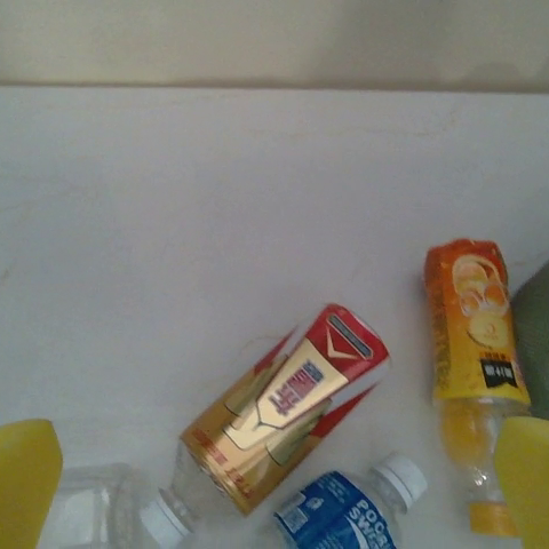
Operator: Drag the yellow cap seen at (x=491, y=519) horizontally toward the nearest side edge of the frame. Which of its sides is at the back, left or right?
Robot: left
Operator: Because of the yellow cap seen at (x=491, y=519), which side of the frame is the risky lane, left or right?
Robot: right
